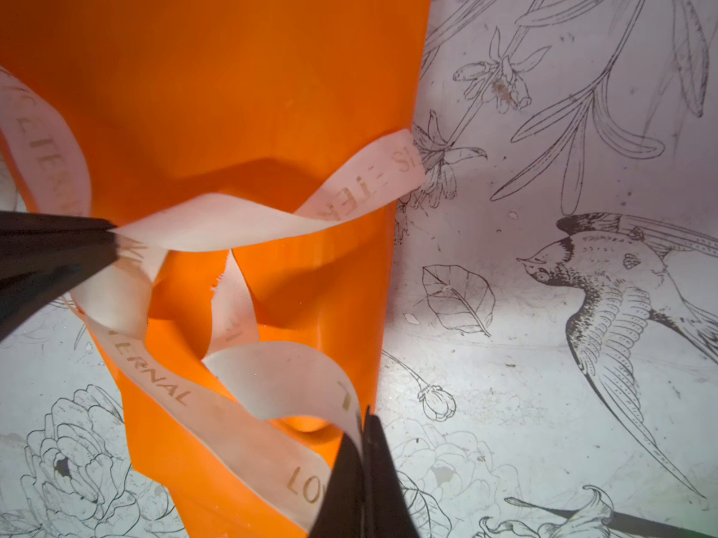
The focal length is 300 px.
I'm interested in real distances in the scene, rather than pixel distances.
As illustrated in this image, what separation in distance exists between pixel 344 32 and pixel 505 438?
0.21 meters

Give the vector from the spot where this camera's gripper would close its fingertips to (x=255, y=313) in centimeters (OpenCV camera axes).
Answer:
(-5.0, -2.8, 5.3)

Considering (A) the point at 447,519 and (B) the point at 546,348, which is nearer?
(B) the point at 546,348

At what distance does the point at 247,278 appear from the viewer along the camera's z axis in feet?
0.48

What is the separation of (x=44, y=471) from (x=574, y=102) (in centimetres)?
42.1

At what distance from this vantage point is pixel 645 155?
0.15 metres

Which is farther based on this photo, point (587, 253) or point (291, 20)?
point (587, 253)

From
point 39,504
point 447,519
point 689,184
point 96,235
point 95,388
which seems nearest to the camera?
point 96,235

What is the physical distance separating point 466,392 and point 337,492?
129 millimetres

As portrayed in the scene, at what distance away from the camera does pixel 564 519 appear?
17.5cm

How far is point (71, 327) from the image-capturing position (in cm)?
21.5

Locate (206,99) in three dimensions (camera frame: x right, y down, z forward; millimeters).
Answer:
(-67, -70, 132)

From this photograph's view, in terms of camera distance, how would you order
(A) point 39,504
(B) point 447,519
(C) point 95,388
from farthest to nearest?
(A) point 39,504
(C) point 95,388
(B) point 447,519

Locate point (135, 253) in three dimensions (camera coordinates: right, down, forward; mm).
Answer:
(-97, -7, 132)

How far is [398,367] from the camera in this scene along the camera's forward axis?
180mm

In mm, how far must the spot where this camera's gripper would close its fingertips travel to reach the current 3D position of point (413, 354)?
88

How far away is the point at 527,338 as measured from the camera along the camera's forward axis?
0.17 metres

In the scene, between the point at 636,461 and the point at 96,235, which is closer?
the point at 96,235

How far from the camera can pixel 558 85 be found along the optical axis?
149 millimetres

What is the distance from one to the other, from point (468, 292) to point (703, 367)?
12.1 centimetres

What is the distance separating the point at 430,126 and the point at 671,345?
164 mm

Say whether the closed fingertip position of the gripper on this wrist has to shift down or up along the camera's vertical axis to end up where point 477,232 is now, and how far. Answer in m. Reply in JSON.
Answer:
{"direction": "up", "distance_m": 0.067}

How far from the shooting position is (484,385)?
17.3cm

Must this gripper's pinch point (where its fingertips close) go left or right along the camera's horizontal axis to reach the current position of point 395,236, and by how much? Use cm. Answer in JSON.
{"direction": "right", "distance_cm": 2.1}

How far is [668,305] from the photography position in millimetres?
153

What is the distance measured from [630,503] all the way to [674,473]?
0.03 m

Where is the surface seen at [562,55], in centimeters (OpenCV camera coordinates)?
(10.1, -9.9, 14.7)
